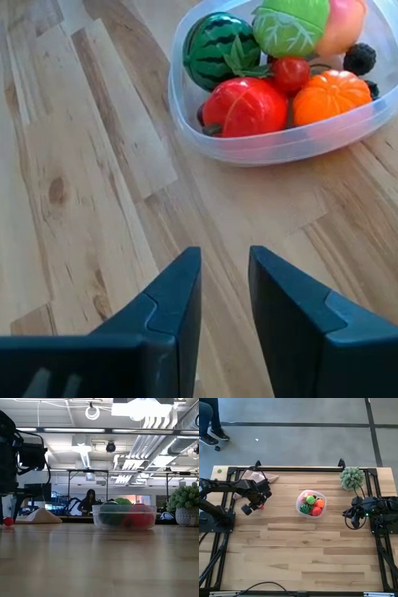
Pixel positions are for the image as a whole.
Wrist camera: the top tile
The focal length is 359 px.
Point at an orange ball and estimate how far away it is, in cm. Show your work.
Position in the image: (331, 96)
Opposite edges: (294, 106), (364, 81)
Size in the image = √((364 − 294)² + (106 − 81)²) = 74 px
Actual size ≈ 5.2 cm
Depth = focal length × actual size ÷ size in the image = 359 × 5.2 ÷ 74 = 25.2 cm
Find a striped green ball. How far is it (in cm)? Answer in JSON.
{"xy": [220, 46], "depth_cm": 27.6}
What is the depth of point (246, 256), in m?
0.255
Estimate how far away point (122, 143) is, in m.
0.336
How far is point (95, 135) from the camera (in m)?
0.357
